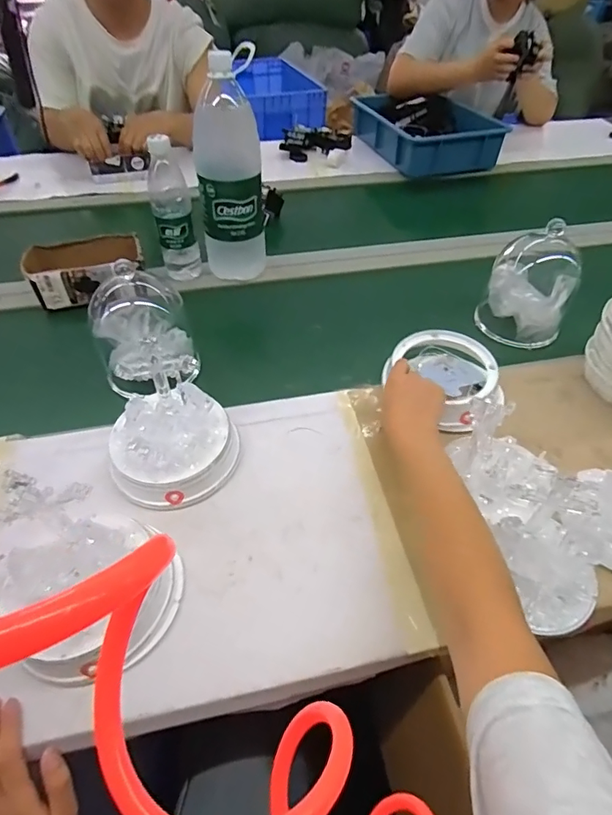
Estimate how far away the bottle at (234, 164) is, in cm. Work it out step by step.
Endpoints: (222, 50), (234, 281)
Real size: about 36.1 cm
Size in the image = sqrt((234 - 222)^2 + (281 - 50)^2) = 231 px
Focal length: about 460 px
Depth = focal length * real size / size in the image = 460 * 36.1 / 231 = 71.9 cm
